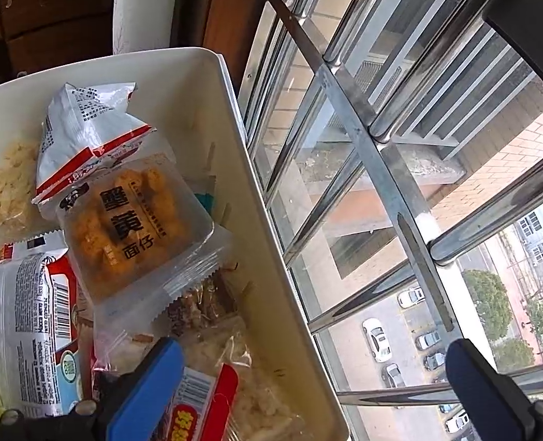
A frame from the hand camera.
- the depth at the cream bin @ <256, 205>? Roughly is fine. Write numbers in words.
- one hundred eighty-one millimetres
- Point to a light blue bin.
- not in this picture
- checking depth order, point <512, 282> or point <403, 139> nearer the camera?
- point <512, 282>
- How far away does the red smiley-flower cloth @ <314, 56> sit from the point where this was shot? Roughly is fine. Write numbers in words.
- red smiley-flower cloth not visible
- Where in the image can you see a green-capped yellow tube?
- not visible
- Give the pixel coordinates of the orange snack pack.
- <132, 229>
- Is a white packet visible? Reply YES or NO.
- YES
